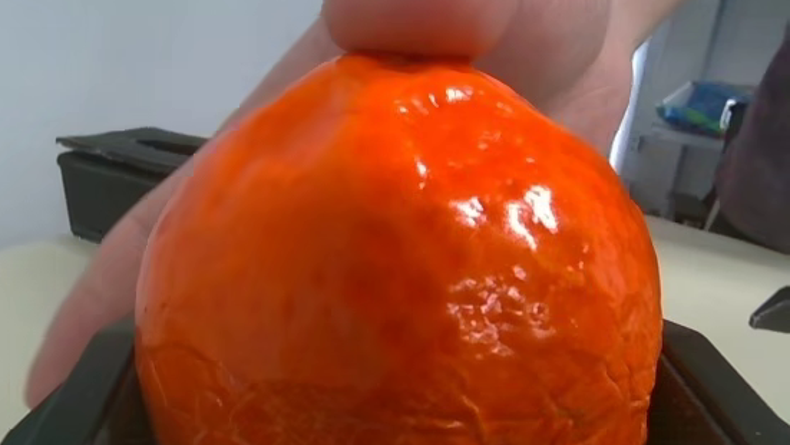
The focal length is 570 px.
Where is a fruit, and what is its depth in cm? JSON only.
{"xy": [399, 322], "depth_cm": 5.5}
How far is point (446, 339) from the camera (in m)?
0.055
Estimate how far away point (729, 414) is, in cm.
6.3
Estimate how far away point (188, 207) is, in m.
0.065
